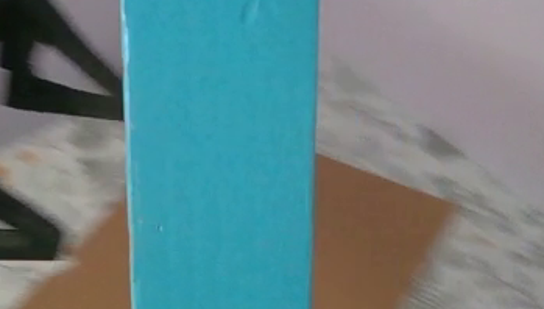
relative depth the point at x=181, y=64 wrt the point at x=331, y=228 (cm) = -58.4
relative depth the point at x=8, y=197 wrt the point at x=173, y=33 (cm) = 16.4
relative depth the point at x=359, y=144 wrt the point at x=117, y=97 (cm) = 42.2
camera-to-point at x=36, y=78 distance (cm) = 31.9
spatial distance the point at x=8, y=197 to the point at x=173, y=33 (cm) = 18.7
